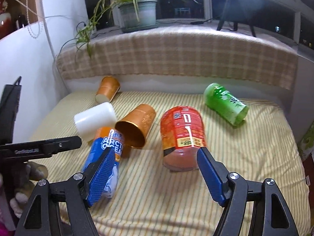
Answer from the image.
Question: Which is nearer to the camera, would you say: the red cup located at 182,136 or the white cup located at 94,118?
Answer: That would be the red cup.

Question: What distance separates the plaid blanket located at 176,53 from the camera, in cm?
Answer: Approximately 35.7 cm.

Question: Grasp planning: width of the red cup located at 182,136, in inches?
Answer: Close to 2.8 in.

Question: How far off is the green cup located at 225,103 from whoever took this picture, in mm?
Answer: It's 291 mm away.

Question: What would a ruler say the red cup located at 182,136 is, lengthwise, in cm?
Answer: It's 11.8 cm long.

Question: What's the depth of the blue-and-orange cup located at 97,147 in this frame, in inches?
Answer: Estimated at 8.5 in.

